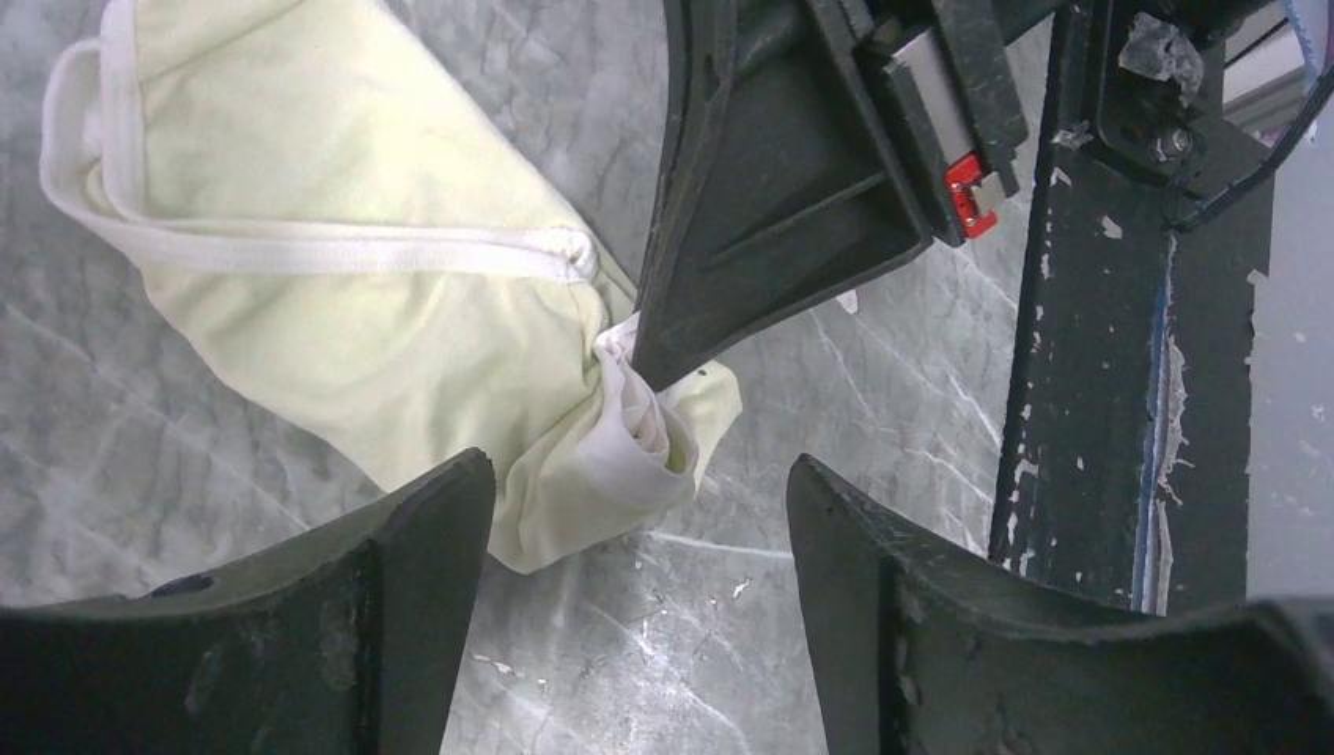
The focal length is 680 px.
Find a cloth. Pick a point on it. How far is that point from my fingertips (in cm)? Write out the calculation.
Where the fingertips would meet: pixel (637, 461), depth ~ 14.9 cm
Cloth: pixel (381, 276), depth ~ 17.1 cm
Ahead = object depth - fingertip depth = 17.1 - 14.9 = 2.2 cm
Right of the fingertips ~ -6.6 cm
Down from the fingertips ~ -4.4 cm
Straight-line distance = sqrt(ahead**2 + right**2 + down**2) = sqrt(2.2**2 + (-6.6)**2 + (-4.4)**2) = 8.2 cm
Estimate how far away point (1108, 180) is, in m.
0.28
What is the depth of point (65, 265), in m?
0.16
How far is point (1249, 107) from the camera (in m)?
0.32
